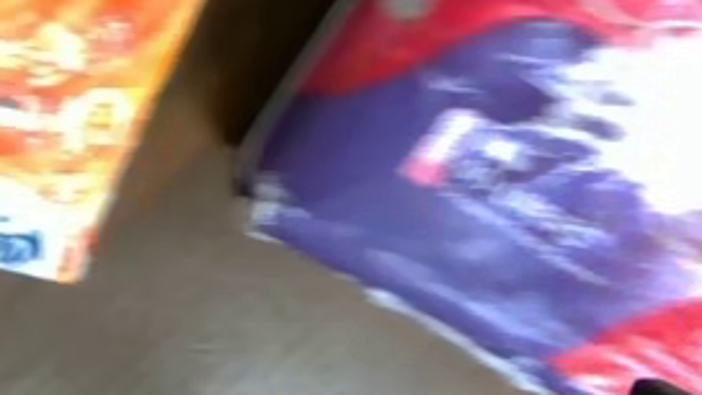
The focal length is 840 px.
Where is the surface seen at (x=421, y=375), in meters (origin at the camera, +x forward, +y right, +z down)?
(0.245, 0.018, 0.050)

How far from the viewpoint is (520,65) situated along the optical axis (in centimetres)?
16.6

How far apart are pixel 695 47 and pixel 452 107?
0.046 metres

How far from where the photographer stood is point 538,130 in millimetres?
170

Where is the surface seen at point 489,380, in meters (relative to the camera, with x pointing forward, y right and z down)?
(0.251, 0.037, 0.051)

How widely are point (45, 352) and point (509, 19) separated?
0.143m

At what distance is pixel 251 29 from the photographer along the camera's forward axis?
208 mm

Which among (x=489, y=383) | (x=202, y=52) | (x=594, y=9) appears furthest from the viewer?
(x=489, y=383)

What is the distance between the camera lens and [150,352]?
223 mm

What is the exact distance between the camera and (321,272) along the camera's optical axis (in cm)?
22.9

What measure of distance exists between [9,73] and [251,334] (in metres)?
0.109

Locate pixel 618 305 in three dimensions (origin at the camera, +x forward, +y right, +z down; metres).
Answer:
(0.184, 0.052, 0.022)

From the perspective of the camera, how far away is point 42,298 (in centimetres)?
21.1

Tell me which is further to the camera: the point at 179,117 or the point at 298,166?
the point at 179,117

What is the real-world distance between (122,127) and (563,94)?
0.084 m

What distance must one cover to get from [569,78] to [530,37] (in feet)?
0.036

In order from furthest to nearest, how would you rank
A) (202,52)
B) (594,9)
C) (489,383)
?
1. (489,383)
2. (202,52)
3. (594,9)

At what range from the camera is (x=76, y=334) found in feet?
0.708

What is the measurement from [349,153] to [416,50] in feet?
0.076

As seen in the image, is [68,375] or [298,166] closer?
[298,166]

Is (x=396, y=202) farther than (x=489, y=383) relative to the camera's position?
No

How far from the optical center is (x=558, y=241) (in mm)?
177

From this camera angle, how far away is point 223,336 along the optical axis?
0.745ft
